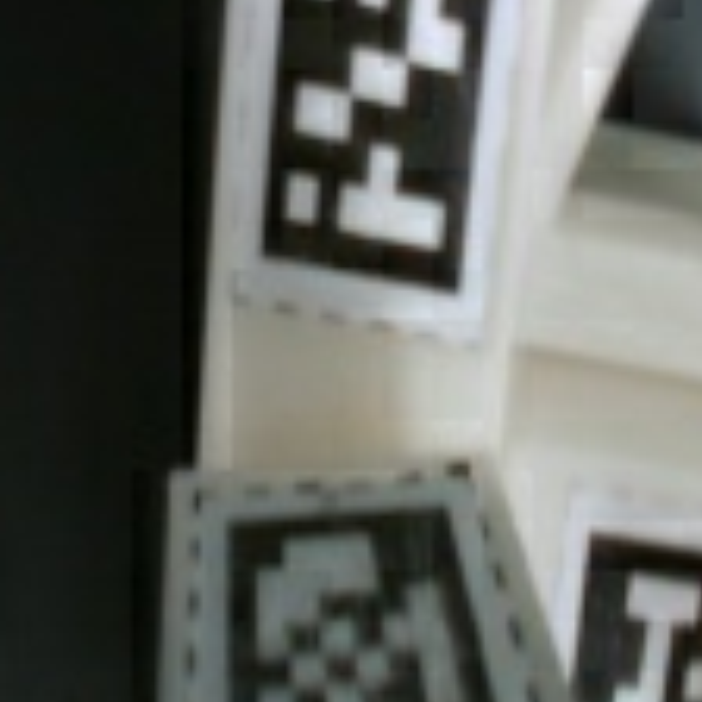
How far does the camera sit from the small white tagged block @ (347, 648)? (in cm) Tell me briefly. 7.2 centimetres, roughly.
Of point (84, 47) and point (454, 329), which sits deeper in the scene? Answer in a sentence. That's point (84, 47).
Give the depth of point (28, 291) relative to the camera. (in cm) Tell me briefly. 19.4 centimetres, roughly.
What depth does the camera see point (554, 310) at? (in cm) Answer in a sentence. It's roughly 10.4 centimetres from the lens.
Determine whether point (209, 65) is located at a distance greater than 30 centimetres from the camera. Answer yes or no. no
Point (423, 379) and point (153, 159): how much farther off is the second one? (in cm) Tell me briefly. by 9.6 centimetres
